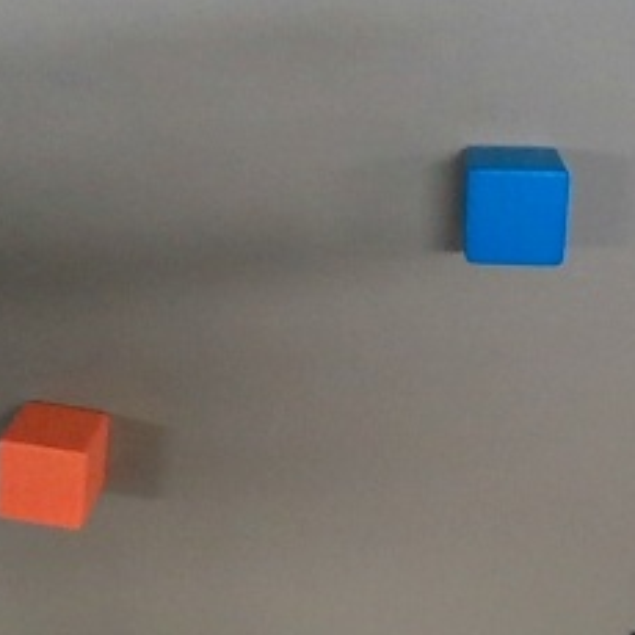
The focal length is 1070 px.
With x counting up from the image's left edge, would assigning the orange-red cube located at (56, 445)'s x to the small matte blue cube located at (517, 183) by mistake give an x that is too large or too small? Too small.
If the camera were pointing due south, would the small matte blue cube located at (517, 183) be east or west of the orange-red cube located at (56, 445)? West.
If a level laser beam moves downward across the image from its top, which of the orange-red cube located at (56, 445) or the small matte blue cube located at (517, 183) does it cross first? The small matte blue cube.
